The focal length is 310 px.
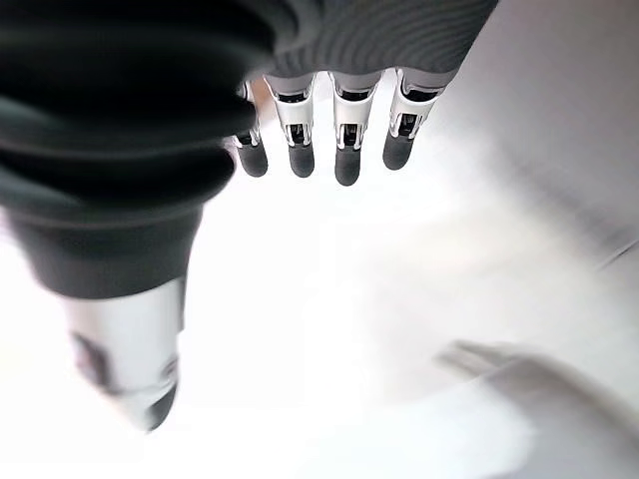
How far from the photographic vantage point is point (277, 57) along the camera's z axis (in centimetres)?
6.7

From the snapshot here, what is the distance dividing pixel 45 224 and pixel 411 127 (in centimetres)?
14.9

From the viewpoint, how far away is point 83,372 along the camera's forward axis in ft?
0.30

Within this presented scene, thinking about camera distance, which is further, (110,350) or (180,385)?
(180,385)

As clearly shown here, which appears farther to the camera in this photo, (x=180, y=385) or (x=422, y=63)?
(x=180, y=385)

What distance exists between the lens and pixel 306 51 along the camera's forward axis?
7.0 centimetres

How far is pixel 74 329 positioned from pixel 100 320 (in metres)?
0.01

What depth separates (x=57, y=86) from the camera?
43 mm

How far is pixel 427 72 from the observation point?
90 mm

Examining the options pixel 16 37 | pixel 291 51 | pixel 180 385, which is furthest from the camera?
pixel 180 385

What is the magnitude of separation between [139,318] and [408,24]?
9.0 cm

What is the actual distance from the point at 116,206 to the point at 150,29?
0.090 feet

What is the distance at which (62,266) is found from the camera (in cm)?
6.3

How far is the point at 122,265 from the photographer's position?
65mm

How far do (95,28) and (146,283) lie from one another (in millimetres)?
47

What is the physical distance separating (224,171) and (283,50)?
0.03m

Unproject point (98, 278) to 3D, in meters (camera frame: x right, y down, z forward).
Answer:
(-0.042, 0.005, 0.065)

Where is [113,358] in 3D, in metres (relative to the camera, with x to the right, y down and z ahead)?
(-0.052, 0.028, 0.086)

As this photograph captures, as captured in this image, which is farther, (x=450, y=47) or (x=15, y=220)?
(x=450, y=47)

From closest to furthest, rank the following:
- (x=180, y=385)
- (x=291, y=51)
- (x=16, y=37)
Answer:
(x=16, y=37) → (x=291, y=51) → (x=180, y=385)

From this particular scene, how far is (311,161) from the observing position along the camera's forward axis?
0.19m

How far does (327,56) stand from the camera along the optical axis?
7.3 centimetres

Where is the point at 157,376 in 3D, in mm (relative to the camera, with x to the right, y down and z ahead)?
(-46, 38, 99)
